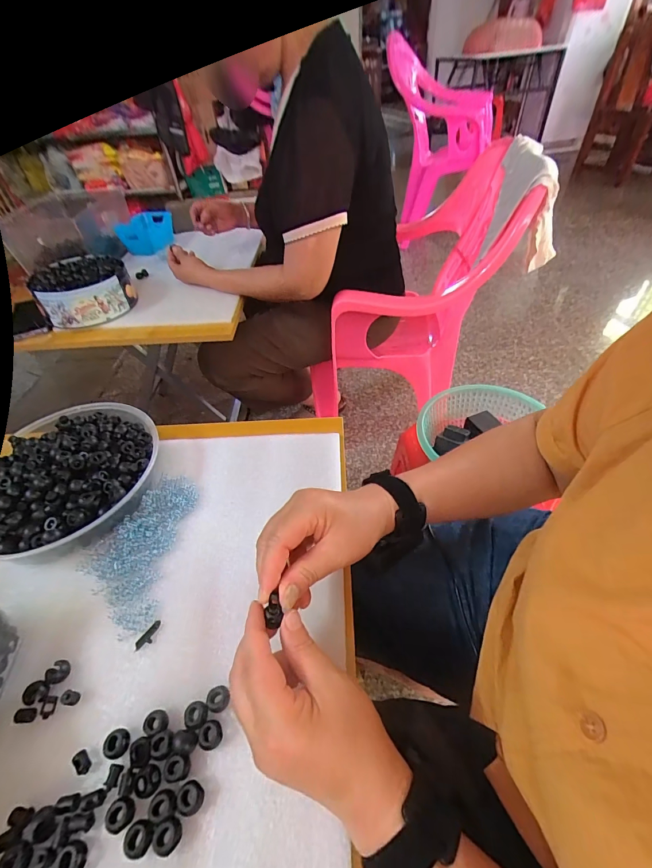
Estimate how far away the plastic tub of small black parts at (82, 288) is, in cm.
76.7
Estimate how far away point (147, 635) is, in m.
0.34
